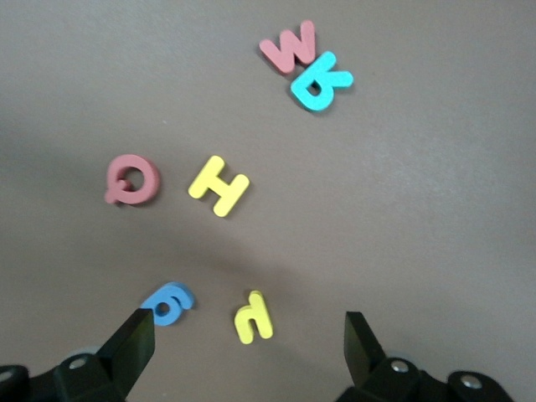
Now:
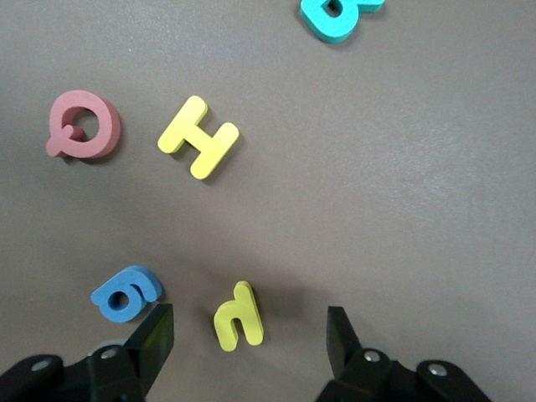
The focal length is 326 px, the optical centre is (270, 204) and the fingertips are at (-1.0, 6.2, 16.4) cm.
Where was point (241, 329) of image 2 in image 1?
[256, 327]
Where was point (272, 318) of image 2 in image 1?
[280, 317]
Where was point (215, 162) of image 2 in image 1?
[232, 204]
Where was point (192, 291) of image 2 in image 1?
[217, 299]
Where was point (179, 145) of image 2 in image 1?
[204, 192]
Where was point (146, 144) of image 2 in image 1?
[179, 191]
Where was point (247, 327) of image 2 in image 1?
[260, 325]
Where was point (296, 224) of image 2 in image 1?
[295, 246]
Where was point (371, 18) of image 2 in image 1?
[342, 93]
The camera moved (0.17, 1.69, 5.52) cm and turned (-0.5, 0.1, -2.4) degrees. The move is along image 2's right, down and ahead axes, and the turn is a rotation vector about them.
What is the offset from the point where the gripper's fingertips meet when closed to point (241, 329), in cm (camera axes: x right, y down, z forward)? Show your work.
Same point in image 1: (256, 327)
Lens distortion: small
Without the rotation = (256, 327) rotated by (0.5, -0.1, 2.4) degrees = (250, 323)
Shift in x = 250 − 241 = 9 px, too small to triangulate
Depth ≈ 17.5 cm
Right of the camera = (x − centre x) × depth ÷ focal length = (241 − 270) × 17.5 ÷ 326 = -1.6 cm
Down from the camera = (y − centre y) × depth ÷ focal length = (329 − 204) × 17.5 ÷ 326 = 6.7 cm
Offset = (right, down, depth) − fingertips = (-1.6, 6.7, 17.5) − (-1.0, 6.2, 16.4) = (-0.6, 0.5, 1.1) cm
Would the fingertips close on that exact spot? maybe
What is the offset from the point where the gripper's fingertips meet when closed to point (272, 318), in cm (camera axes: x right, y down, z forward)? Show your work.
Same point in image 1: (280, 317)
Lens distortion: small
Without the rotation = (280, 317) rotated by (0.5, -0.1, 2.4) degrees = (275, 314)
Shift in y = 314 − 318 = -4 px, too small to triangulate
Depth ≈ 17.3 cm
Right of the camera = (x − centre x) × depth ÷ focal length = (272 − 270) × 17.3 ÷ 326 = 0.1 cm
Down from the camera = (y − centre y) × depth ÷ focal length = (318 − 204) × 17.3 ÷ 326 = 6.0 cm
Offset = (right, down, depth) − fingertips = (0.1, 6.0, 17.3) − (-1.0, 6.2, 16.4) = (1.1, -0.2, 0.9) cm
Would the fingertips close on that exact spot? maybe
